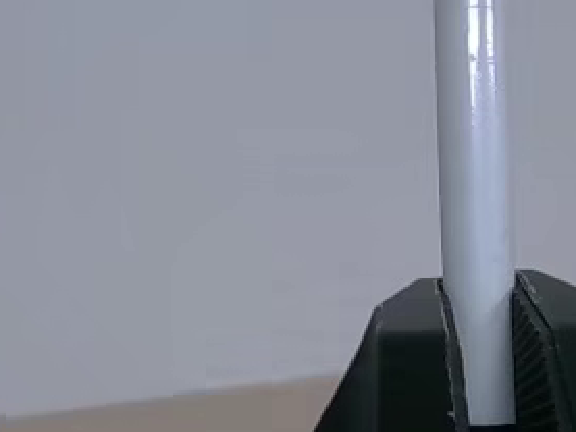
**Which is closer to where the photo was taken from, the point at (520, 291) or the point at (562, 408)?**
point at (562, 408)

**What's the depth of the point at (479, 86) in this frame? Measure in centimeters.**
9.4

**Which has the larger depth value, the point at (458, 34) or the point at (562, 420)?**
point at (458, 34)

**Between the point at (562, 420) and the point at (539, 416), how far is it? Measure in centimeters.**
0.6

**what's the real distance the point at (481, 104) to the point at (479, 86)
Measure in centimeters.**
0.2

